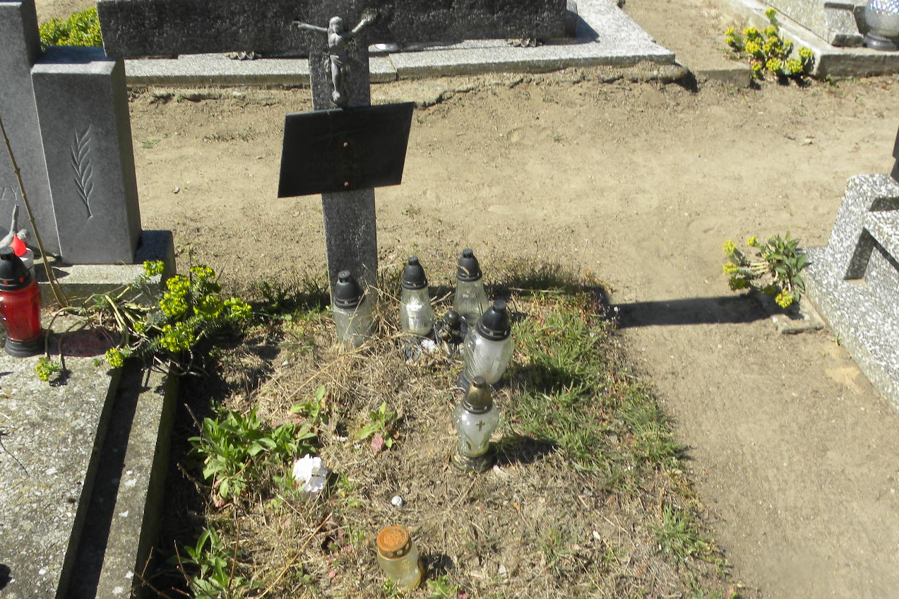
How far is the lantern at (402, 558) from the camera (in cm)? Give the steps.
Edge pixels: (384, 528), (414, 588)
Real span ≈ 13.4 cm
Apparent span = √((414 - 384)² + (588 - 528)²) = 67 px
Focal length ≈ 850 px
Depth = focal length · real span / apparent span = 850 · 13.4 / 67 = 170.0 cm
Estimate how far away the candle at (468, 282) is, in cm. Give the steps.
Edge pixels: (473, 253), (467, 326)
Real span ≈ 20.3 cm
Apparent span = √((473 - 467)² + (326 - 253)²) = 73 px
Depth = focal length · real span / apparent span = 850 · 20.3 / 73 = 236.4 cm
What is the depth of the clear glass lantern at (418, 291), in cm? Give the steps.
Edge pixels: (416, 257), (416, 336)
Real span ≈ 20.4 cm
Apparent span = 336 - 257 = 79 px
Depth = focal length · real span / apparent span = 850 · 20.4 / 79 = 219.5 cm
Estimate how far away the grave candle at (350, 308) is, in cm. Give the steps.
Edge pixels: (343, 270), (360, 345)
Real span ≈ 20.8 cm
Apparent span = √((360 - 343)² + (345 - 270)²) = 77 px
Depth = focal length · real span / apparent span = 850 · 20.8 / 77 = 229.6 cm
